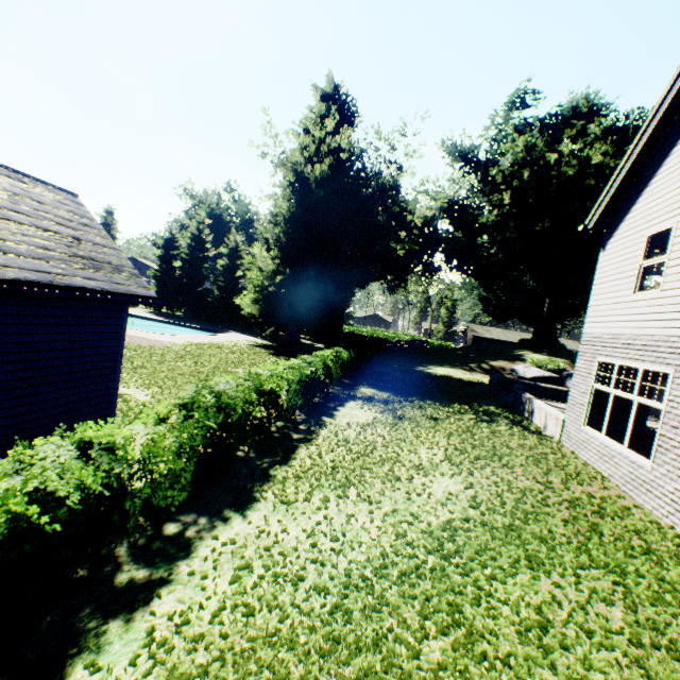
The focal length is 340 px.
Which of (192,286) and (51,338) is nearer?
(51,338)

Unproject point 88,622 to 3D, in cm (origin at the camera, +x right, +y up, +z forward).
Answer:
(-264, -297, 357)

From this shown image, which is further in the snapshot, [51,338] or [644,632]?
[51,338]

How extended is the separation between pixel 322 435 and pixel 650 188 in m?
10.7

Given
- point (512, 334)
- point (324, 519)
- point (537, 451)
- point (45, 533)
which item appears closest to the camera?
point (45, 533)

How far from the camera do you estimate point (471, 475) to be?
24.6 feet

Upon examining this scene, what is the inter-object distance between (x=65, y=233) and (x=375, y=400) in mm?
12593

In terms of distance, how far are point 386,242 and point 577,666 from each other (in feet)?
177

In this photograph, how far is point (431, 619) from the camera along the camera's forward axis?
3.69 metres

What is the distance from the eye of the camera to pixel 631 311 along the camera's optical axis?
841 centimetres

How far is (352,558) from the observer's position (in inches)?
190

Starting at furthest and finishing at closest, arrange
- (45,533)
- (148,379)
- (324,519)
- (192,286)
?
(192,286) → (148,379) → (324,519) → (45,533)

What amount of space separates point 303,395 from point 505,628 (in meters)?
9.73

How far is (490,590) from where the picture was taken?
4152 mm

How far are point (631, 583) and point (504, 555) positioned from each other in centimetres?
147

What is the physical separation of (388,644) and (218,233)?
68.2 m

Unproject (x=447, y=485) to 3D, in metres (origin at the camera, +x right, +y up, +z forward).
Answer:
(2.26, -3.04, 7.13)

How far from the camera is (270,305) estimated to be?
3041cm

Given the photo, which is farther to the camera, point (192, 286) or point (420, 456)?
point (192, 286)

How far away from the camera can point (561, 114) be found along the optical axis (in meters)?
37.9

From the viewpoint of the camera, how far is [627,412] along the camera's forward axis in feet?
33.8

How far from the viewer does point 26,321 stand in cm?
605

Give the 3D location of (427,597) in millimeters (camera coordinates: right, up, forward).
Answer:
(1034, -3040, 4012)
